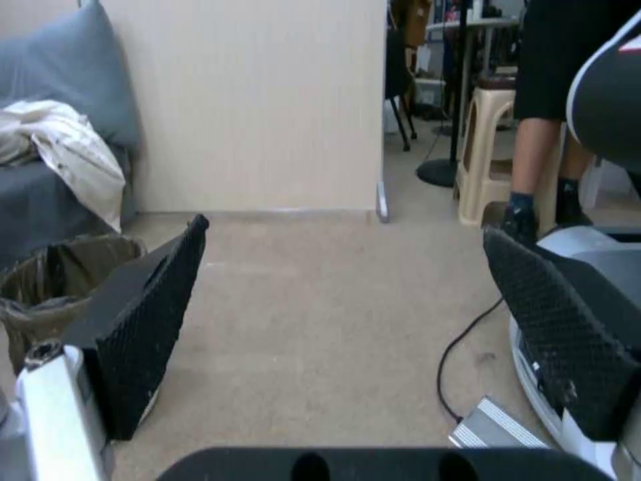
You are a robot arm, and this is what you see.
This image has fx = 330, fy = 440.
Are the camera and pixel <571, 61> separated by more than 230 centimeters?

no

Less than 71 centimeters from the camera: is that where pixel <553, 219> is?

no

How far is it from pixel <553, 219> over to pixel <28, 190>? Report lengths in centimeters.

Just about 182.5 centimeters.

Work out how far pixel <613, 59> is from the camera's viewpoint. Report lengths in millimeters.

Looks like 467 millimeters.

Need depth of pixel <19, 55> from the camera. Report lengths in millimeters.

1286 millimeters from the camera.

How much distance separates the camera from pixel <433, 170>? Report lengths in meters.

That's 1.887 meters.

